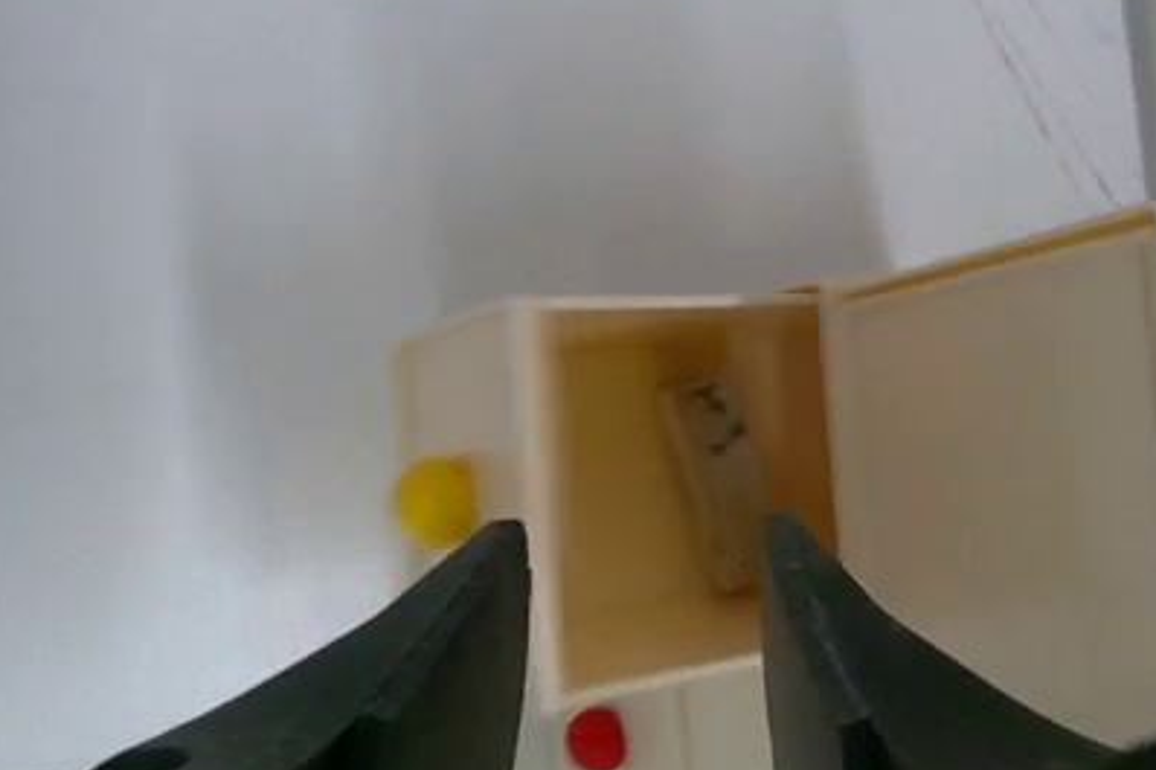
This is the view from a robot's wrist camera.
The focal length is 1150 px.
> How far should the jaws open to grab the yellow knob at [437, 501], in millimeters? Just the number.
17
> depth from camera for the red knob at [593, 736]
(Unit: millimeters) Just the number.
328
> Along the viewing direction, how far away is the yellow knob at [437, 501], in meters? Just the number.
0.226
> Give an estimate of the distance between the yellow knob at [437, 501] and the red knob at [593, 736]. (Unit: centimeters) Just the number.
13.0
